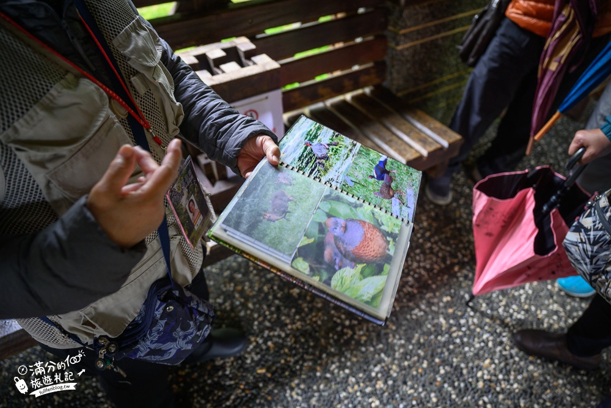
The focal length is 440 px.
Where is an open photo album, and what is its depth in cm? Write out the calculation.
Pixel: (327, 218)
Edges: (248, 178), (404, 259)
Span in pixels = sqrt((404 - 248)^2 + (259 - 178)^2) = 176 px
Real span ≈ 28.2 cm
Distance = focal length * real span / span in pixels = 440 * 28.2 / 176 = 70.5 cm
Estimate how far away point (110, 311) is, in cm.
68.6
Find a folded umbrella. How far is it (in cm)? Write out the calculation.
Pixel: (523, 226)
Edges: (471, 297), (580, 149)
Span in pixels = sqrt((580 - 471)^2 + (297 - 149)^2) = 184 px
Real span ≈ 44.4 cm
Distance = focal length * real span / span in pixels = 440 * 44.4 / 184 = 106.2 cm
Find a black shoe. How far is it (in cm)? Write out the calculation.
Pixel: (552, 348)
Edges: (513, 334), (597, 365)
Span in pixels = sqrt((597 - 513)^2 + (365 - 334)^2) = 90 px
Real span ≈ 23.9 cm
Distance = focal length * real span / span in pixels = 440 * 23.9 / 90 = 116.8 cm
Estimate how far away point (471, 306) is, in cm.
130.2
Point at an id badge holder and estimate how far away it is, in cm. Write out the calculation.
Pixel: (190, 204)
Edges: (184, 159), (198, 241)
Span in pixels = sqrt((198 - 184)^2 + (241 - 159)^2) = 83 px
Real span ≈ 14.0 cm
Distance = focal length * real span / span in pixels = 440 * 14.0 / 83 = 74.2 cm
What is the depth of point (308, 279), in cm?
64.8
